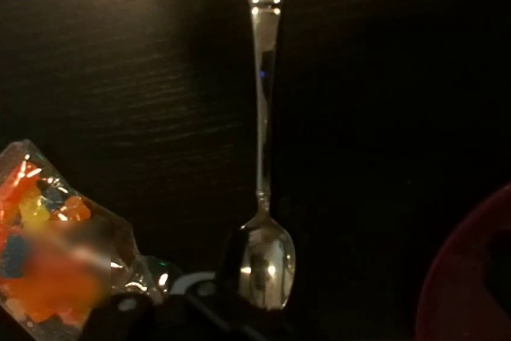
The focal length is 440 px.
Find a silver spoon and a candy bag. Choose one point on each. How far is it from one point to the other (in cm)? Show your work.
Silver spoon: at (263, 122), depth ≈ 21.5 cm
Candy bag: at (35, 254), depth ≈ 22.5 cm
Difference in the image plane ≈ 13.5 cm
Depth difference = 22.5 - 21.5 = 1.0 cm
Distance = √(difference in the image plane² + depth difference²) = √(13.5² + 1.0²) = 13.5 cm
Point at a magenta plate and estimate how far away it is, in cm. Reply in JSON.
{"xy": [453, 271], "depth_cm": 23.0}
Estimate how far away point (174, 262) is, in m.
0.242
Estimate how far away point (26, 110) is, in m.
0.216
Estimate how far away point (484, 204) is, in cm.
21.0
